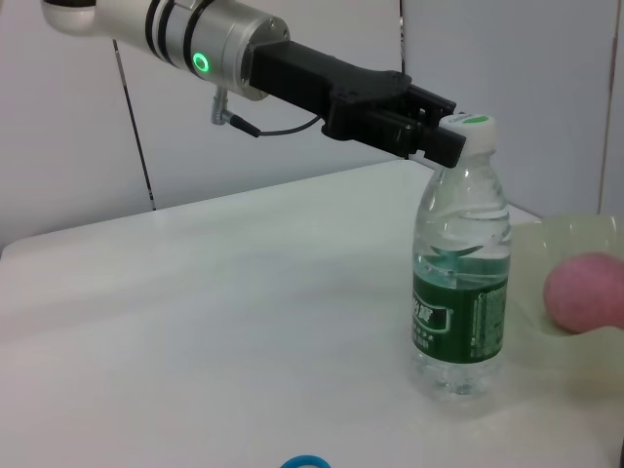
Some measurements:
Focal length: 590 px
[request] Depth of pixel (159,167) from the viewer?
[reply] roughly 85.1cm
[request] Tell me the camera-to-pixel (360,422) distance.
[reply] roughly 40.4cm
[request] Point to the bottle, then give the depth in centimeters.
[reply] (460,293), 36.2cm
